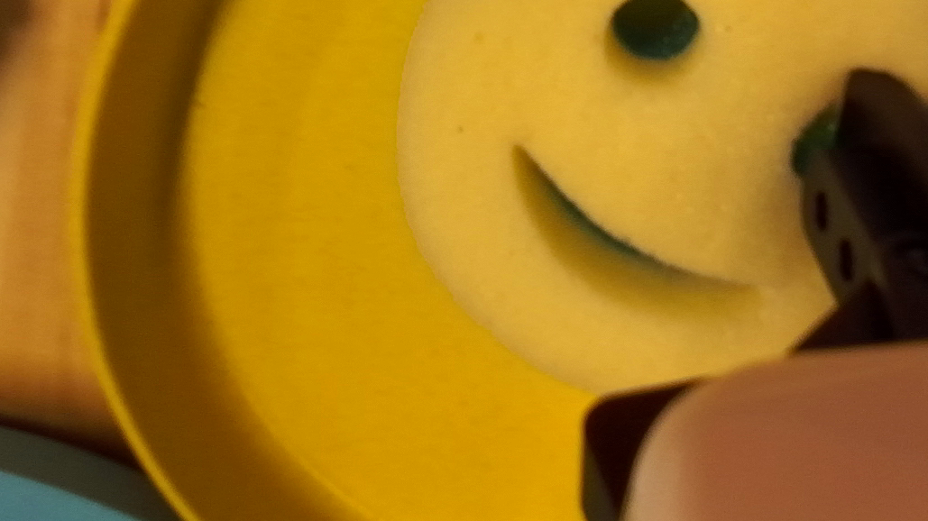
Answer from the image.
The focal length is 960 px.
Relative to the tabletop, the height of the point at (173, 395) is fifteen millimetres.
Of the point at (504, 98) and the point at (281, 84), the point at (281, 84) is lower.
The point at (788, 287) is forty-seven millimetres above the tabletop.
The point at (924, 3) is forty-three millimetres above the tabletop.
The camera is one hundred eighty-three millimetres above the tabletop.
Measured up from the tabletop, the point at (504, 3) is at thirty-two millimetres.
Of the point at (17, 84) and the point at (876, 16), the point at (876, 16) is higher.
